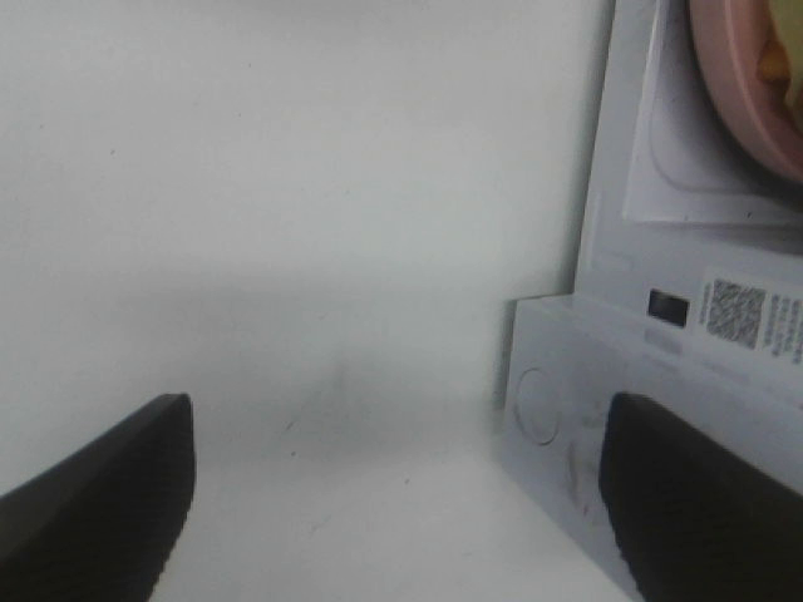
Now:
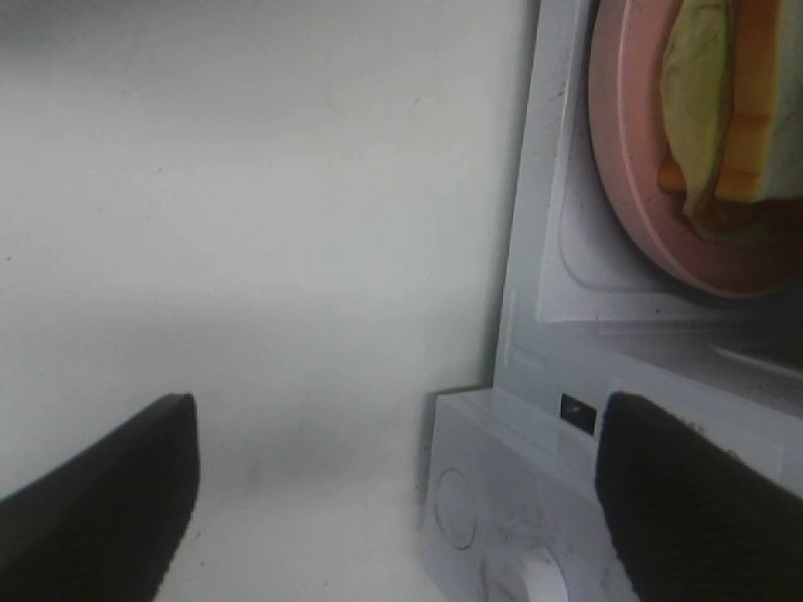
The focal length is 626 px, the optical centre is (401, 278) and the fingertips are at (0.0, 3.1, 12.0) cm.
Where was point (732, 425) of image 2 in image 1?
out of view
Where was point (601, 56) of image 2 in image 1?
out of view
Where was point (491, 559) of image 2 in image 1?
[579, 444]
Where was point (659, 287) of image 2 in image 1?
[752, 190]
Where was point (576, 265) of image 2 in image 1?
[666, 163]
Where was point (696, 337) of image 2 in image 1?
[790, 237]
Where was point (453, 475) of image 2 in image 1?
[534, 375]
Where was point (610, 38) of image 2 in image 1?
out of view
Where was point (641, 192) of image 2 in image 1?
[745, 74]
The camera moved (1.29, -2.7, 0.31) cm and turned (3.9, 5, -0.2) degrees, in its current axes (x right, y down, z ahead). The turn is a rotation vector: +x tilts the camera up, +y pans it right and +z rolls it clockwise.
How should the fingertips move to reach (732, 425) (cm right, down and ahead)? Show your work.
Same point in image 1: out of view, so can't triangulate
Depth by eye ≈ 18.4 cm
Right of the camera = (x − centre x) × depth ÷ focal length = (732 − 401) × 18.4 ÷ 626 = 9.7 cm
Down from the camera = (y − centre y) × depth ÷ focal length = (425 − 278) × 18.4 ÷ 626 = 4.3 cm
From the fingertips = (right, down, depth) − fingertips = (9.7, 4.3, 18.4) − (0.0, 3.1, 12.0) = (9.7, 1.2, 6.4) cm
If I closed now, would that point be between the fingertips? no
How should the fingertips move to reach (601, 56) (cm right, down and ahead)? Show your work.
Same point in image 1: out of view, so can't triangulate
Depth by eye ≈ 25.9 cm
Right of the camera = (x − centre x) × depth ÷ focal length = (601 − 401) × 25.9 ÷ 626 = 8.3 cm
Down from the camera = (y − centre y) × depth ÷ focal length = (56 − 278) × 25.9 ÷ 626 = -9.2 cm
From the fingertips = (right, down, depth) − fingertips = (8.3, -9.2, 25.9) − (0.0, 3.1, 12.0) = (8.3, -12.3, 13.9) cm
If I closed now, would that point be between the fingertips? no
